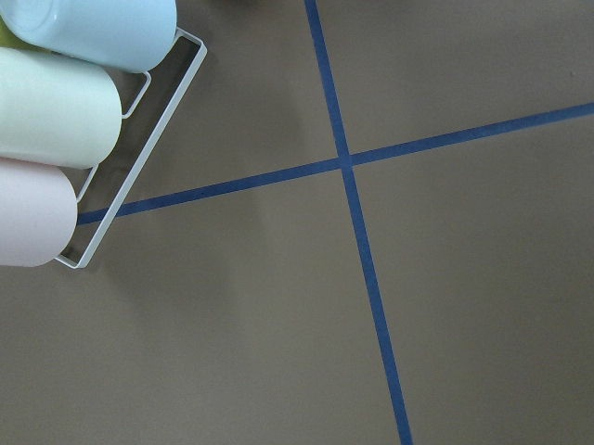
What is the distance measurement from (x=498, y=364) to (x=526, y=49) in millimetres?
271

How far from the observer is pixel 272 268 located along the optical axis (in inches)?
14.81

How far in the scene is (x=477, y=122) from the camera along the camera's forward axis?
37.2 cm

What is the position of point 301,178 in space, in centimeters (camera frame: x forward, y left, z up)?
(37.8, -0.3, 4.1)

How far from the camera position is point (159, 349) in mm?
378

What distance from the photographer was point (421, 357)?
366 mm

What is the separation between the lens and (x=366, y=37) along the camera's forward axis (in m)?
0.380

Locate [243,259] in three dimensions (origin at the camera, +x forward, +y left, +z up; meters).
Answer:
(0.378, 0.047, -0.030)

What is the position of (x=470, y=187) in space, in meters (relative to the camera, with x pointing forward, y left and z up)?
(0.370, -0.148, 0.032)

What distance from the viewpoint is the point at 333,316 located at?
0.372 metres

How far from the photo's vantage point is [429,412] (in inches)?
14.34

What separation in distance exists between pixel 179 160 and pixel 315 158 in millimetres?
120

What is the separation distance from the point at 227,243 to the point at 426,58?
0.237 meters

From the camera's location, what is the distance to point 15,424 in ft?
1.254

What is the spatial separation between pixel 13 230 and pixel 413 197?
0.966 feet

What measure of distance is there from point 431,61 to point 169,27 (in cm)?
22.0

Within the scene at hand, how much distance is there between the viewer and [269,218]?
0.378 meters

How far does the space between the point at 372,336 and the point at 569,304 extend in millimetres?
167
